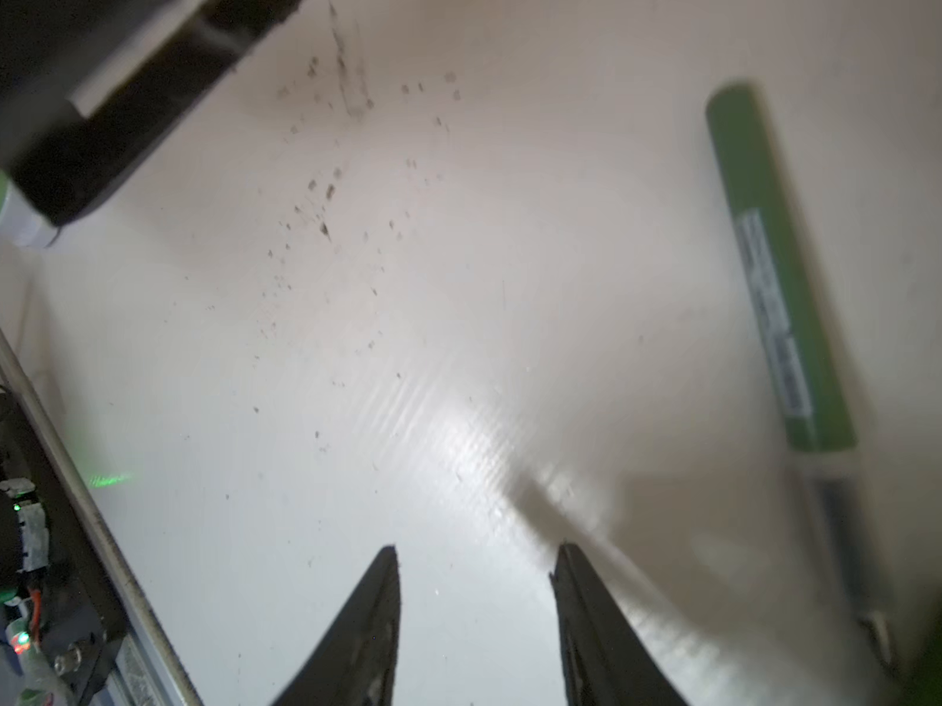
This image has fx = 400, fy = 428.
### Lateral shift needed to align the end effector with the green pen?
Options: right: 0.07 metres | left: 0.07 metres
right: 0.07 metres

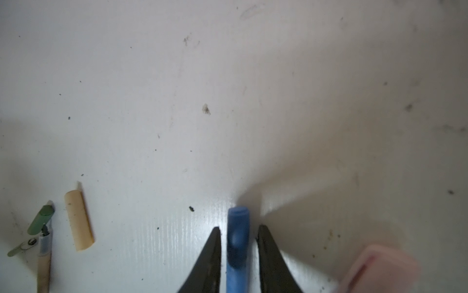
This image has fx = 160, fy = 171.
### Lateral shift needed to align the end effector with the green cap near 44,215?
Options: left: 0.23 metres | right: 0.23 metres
left: 0.23 metres

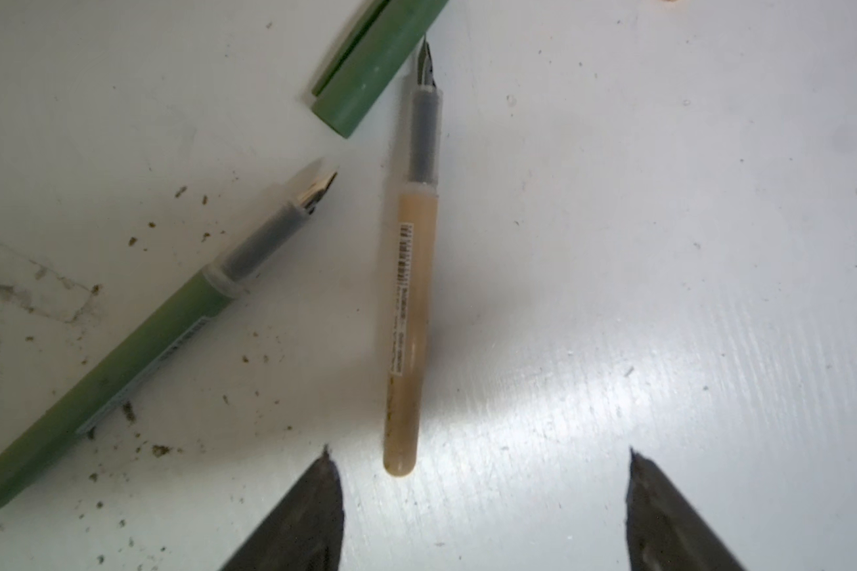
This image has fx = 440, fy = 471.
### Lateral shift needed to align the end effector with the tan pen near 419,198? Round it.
left: 0.02 metres

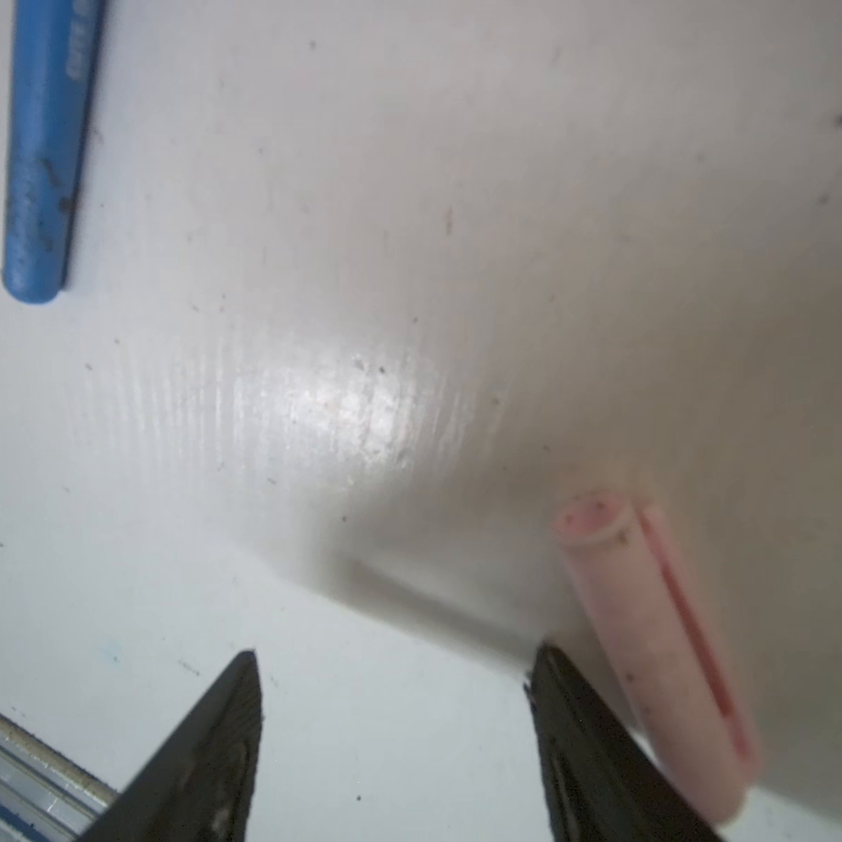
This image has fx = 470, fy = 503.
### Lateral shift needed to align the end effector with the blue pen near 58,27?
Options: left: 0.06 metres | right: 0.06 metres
left: 0.06 metres

